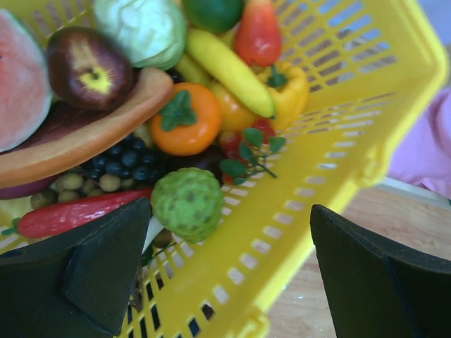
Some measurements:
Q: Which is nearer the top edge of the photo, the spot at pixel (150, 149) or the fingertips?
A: the spot at pixel (150, 149)
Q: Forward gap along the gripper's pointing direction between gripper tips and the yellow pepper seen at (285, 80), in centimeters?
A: 22.9 centimeters
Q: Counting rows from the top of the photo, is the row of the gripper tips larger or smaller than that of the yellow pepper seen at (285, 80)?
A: larger
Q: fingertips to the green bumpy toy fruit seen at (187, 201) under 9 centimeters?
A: no
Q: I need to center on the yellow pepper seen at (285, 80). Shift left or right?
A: right
